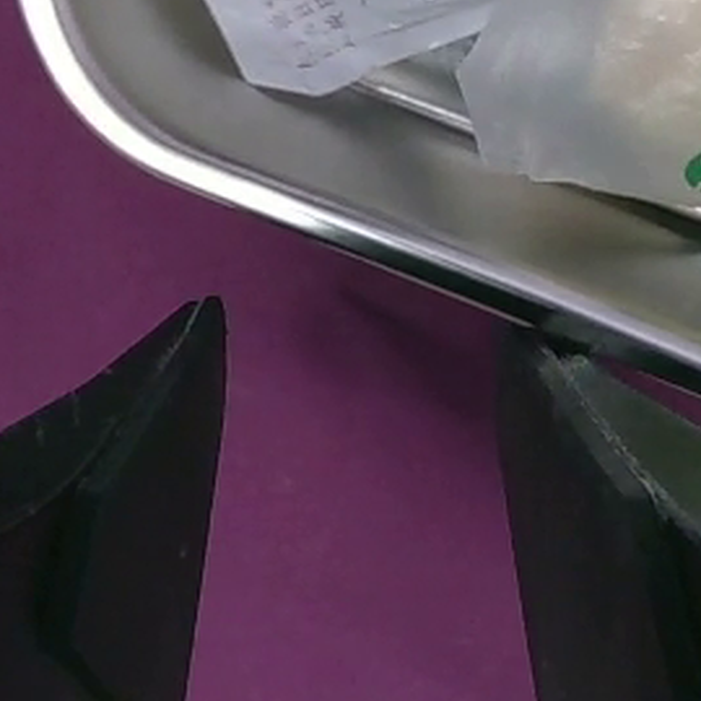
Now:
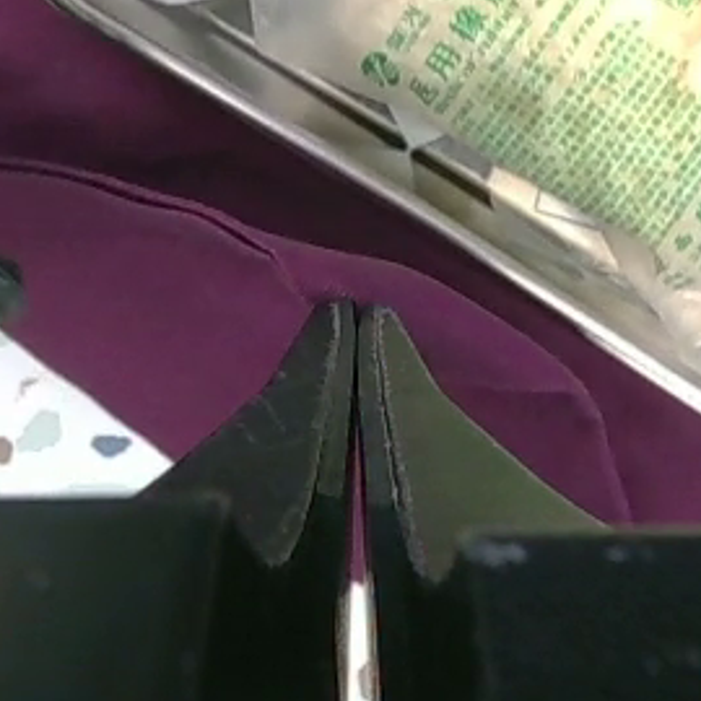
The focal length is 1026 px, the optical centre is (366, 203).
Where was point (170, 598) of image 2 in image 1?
on the gripper
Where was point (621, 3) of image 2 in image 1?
out of view
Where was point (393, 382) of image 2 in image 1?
on the gripper
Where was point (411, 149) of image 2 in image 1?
out of view
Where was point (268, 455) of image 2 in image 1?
on the gripper
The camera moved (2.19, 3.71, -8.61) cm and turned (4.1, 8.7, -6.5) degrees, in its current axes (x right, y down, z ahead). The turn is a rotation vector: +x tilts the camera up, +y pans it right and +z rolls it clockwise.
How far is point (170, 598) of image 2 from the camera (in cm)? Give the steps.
Match in image 1: it moves with the camera, so can't triangulate
Depth by eye ~ 3.2 cm
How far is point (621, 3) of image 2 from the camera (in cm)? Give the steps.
Match in image 1: out of view, so can't triangulate
Depth by eye ~ 19.8 cm
